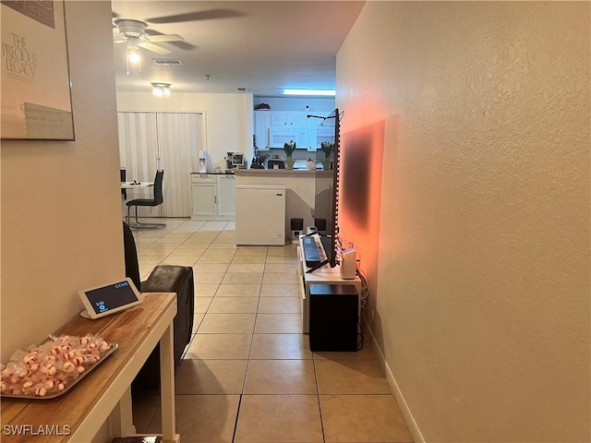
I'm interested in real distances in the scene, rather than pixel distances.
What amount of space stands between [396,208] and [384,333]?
80 centimetres

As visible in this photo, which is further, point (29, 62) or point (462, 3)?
point (462, 3)

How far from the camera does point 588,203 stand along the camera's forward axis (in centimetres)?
80

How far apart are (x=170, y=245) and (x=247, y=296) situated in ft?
7.90

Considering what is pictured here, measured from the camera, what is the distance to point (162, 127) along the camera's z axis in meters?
7.54

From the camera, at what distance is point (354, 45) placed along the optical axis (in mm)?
3326

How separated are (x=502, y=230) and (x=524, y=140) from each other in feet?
0.79

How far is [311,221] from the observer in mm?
5926

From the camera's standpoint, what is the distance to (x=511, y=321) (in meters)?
1.05

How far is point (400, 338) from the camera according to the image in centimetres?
207

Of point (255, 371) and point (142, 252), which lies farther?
point (142, 252)

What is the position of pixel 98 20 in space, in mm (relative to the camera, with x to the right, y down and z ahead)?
(-668, -681, 1366)

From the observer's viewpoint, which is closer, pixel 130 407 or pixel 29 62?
pixel 29 62

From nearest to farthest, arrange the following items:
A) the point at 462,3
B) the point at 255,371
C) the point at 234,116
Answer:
the point at 462,3
the point at 255,371
the point at 234,116

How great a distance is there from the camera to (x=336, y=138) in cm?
268

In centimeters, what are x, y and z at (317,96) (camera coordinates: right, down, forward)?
(41, -238, 768)

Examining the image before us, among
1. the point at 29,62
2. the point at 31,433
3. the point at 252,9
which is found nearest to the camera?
the point at 31,433

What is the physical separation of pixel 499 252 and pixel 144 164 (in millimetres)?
7415

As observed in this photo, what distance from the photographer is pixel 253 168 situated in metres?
6.22

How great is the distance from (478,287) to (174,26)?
10.8 ft

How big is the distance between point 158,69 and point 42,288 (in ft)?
15.8

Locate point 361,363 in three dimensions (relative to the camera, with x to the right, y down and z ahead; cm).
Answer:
(41, 88, 251)

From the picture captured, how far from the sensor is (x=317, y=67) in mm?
5012
